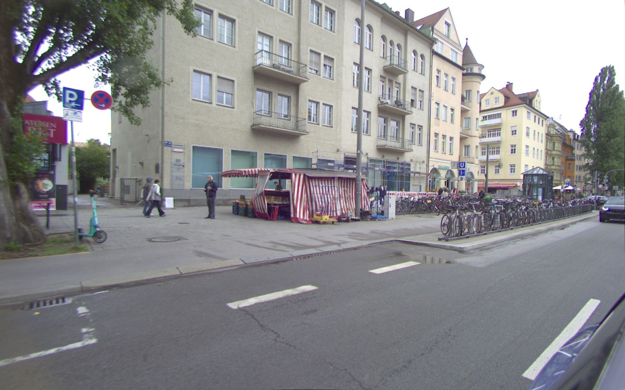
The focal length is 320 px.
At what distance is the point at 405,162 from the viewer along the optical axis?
107 feet

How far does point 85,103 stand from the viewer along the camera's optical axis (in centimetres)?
690

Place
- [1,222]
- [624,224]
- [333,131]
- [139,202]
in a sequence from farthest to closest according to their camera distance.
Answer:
[333,131]
[624,224]
[139,202]
[1,222]

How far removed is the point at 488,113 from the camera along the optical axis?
66624mm

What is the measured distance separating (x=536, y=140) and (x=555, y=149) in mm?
13039

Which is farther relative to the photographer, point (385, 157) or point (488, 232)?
point (385, 157)

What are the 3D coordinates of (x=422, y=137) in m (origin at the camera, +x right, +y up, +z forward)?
(13.13, 6.03, 37.33)

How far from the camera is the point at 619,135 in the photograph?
72505 mm

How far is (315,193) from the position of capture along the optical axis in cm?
1360

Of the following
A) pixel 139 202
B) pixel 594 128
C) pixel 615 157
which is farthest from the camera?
pixel 594 128

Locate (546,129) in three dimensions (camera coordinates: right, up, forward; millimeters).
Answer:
(51401, 12935, 69877)

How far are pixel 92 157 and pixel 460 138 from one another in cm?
4708

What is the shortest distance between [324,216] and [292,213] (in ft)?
4.59

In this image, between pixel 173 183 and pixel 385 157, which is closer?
pixel 173 183

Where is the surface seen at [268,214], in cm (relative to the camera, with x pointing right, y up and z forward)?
(-185, -106, 1507)

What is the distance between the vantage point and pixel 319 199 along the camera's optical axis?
13679 mm

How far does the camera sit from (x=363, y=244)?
8858 millimetres

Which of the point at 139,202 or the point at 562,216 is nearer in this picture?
the point at 139,202

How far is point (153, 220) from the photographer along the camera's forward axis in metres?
12.5

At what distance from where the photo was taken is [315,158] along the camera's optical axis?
26.3 metres

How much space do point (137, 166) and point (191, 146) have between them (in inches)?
249

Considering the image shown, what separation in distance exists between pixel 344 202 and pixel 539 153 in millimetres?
70919

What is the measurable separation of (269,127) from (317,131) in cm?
536
